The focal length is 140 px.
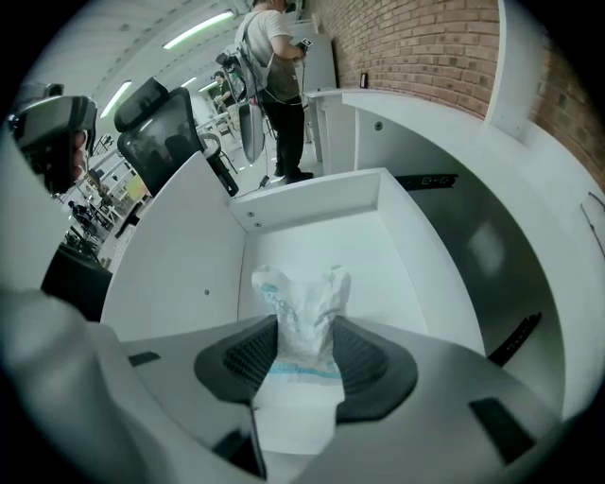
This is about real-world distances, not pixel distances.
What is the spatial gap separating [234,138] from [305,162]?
221.3 centimetres

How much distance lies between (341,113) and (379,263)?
74.0 centimetres

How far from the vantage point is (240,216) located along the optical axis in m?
0.27

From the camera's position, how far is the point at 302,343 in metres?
0.10

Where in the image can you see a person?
[275,80]

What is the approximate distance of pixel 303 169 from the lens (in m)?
1.52

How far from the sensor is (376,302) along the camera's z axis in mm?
190

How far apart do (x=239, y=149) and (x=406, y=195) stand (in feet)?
10.73

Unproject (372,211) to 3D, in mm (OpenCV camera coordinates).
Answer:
(140, -68, 272)

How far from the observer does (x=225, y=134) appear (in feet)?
7.97

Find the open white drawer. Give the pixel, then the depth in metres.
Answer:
[373, 269], 0.216 metres

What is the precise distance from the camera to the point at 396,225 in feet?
0.70

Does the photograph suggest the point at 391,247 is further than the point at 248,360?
Yes

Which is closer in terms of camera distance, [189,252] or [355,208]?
[189,252]

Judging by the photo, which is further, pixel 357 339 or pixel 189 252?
pixel 189 252

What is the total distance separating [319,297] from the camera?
10.6 cm

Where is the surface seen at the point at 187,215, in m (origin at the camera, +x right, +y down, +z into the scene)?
(-0.149, -0.038, 0.151)

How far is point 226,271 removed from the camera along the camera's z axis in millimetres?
215

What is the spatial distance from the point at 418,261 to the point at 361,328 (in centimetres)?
15.7
